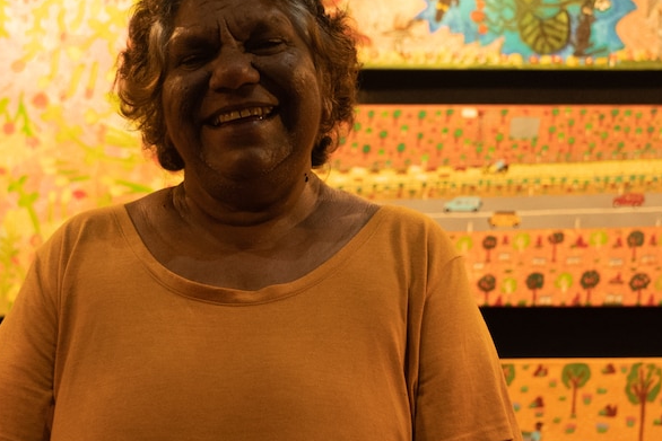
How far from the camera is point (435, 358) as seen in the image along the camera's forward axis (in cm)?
95

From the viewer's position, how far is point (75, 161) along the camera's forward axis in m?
1.68

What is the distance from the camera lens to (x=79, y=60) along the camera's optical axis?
5.56 ft

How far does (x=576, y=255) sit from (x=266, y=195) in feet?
2.90

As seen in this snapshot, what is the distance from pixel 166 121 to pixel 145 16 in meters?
0.14

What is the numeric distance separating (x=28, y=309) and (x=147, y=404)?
175 mm

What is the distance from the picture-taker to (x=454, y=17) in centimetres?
174

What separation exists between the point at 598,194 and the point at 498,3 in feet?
1.28

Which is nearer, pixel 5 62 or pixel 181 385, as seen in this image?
pixel 181 385

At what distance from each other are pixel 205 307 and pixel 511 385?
908mm

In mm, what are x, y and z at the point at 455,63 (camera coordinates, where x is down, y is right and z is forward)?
(-283, 225, 1733)

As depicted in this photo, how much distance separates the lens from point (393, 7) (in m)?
1.74

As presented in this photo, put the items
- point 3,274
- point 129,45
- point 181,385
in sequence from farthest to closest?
point 3,274, point 129,45, point 181,385

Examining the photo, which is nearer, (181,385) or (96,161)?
(181,385)

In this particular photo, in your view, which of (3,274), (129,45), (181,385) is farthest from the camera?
(3,274)

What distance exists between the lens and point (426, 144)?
1731 millimetres

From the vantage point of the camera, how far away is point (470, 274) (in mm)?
1707

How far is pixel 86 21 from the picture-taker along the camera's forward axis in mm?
1701

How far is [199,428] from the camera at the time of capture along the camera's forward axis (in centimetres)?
88

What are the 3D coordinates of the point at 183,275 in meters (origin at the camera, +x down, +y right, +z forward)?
(0.06, -0.15, 0.97)

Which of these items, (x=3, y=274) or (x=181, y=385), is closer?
(x=181, y=385)

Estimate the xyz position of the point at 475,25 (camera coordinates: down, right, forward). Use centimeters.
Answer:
(-35, 26, 174)

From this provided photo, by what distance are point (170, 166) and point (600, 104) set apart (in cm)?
98
